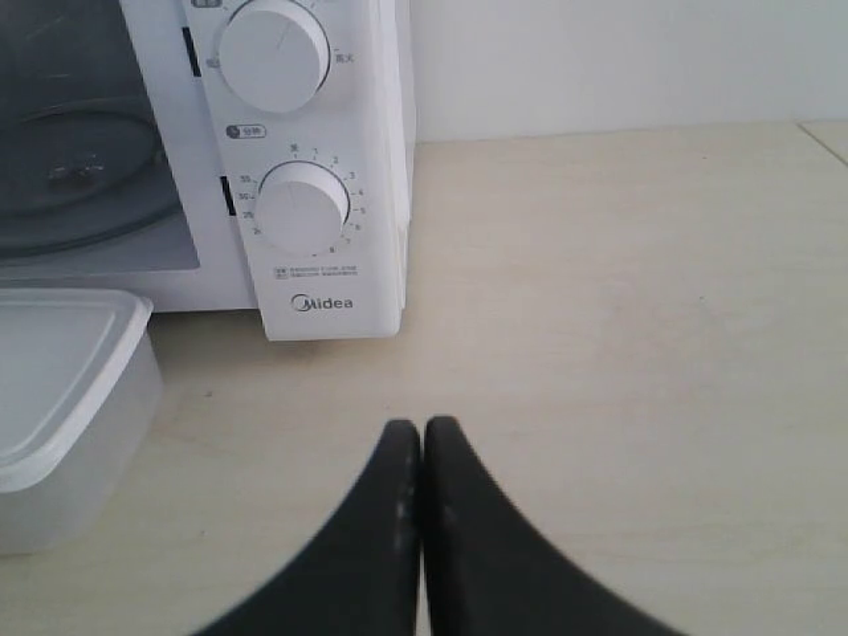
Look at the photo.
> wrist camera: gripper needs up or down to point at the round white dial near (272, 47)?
up
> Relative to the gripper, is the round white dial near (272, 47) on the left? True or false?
true
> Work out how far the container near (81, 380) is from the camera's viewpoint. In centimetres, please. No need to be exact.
about 32 centimeters
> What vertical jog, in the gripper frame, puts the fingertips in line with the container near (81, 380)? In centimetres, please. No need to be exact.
down: 8 centimeters
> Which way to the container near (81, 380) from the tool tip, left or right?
left
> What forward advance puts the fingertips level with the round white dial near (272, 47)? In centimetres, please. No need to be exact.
about 19 centimeters
